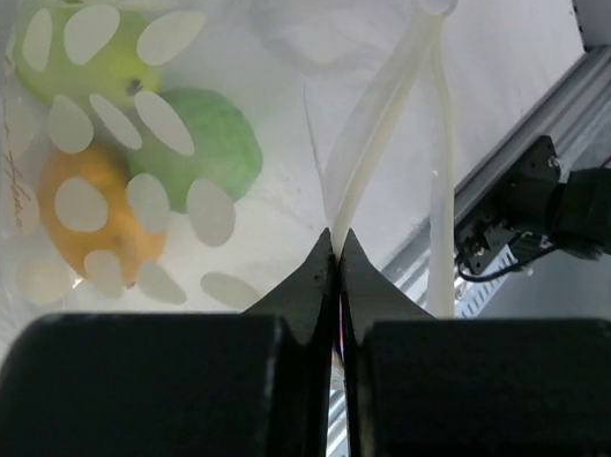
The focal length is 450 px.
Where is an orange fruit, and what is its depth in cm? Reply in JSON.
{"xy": [99, 163], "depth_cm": 28.9}
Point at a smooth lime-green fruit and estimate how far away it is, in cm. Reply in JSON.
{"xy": [72, 52], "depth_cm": 27.1}
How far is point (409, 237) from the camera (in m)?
0.465
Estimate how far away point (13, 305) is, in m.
0.276
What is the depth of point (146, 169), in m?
0.305
